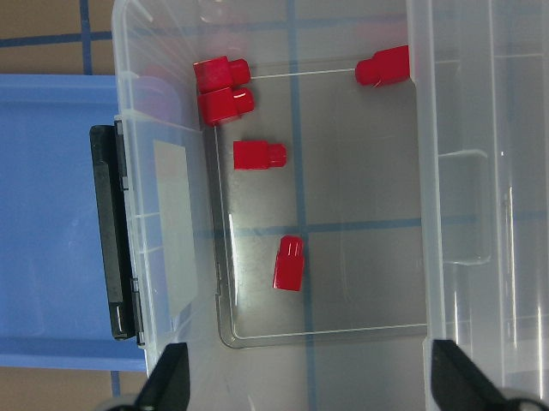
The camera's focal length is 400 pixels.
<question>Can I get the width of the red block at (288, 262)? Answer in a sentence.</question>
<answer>A gripper closing on the red block at (288, 262) needs an opening of about 3.3 centimeters.</answer>
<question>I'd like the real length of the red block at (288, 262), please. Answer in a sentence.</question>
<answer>The longest measurement of the red block at (288, 262) is around 6.1 centimeters.</answer>
